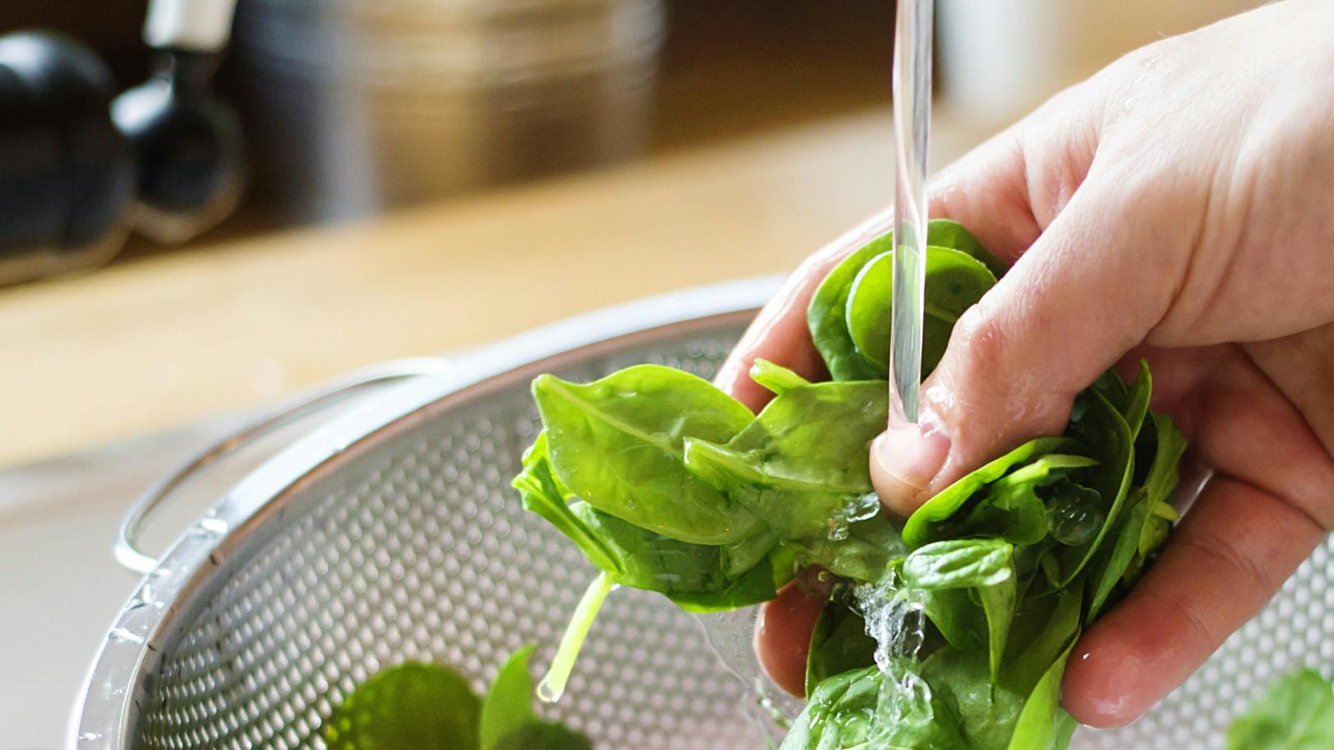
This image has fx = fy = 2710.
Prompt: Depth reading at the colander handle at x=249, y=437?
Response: roughly 19.5 in

